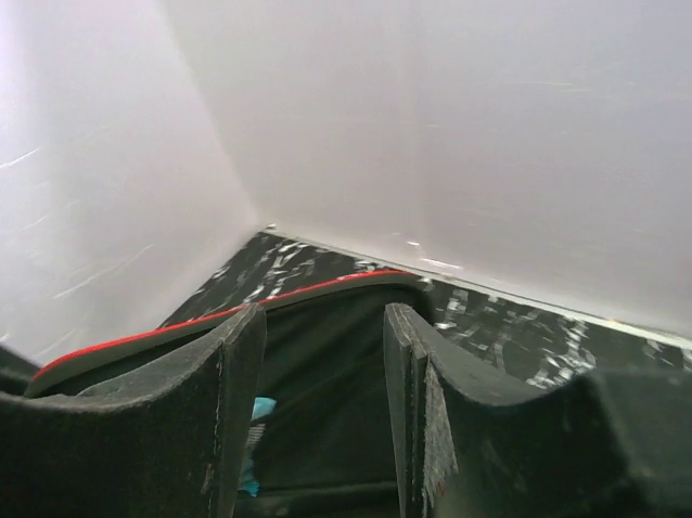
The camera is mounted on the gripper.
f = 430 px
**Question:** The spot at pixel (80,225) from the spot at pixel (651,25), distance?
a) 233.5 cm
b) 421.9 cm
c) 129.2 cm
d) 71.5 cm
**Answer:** d) 71.5 cm

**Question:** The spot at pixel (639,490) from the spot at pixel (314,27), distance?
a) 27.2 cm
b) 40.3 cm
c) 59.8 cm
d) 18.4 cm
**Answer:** c) 59.8 cm

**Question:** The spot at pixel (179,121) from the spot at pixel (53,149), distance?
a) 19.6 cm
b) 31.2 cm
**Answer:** a) 19.6 cm

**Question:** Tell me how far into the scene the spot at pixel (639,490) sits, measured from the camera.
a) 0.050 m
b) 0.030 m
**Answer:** b) 0.030 m

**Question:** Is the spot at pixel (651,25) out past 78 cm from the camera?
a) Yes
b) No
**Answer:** b) No

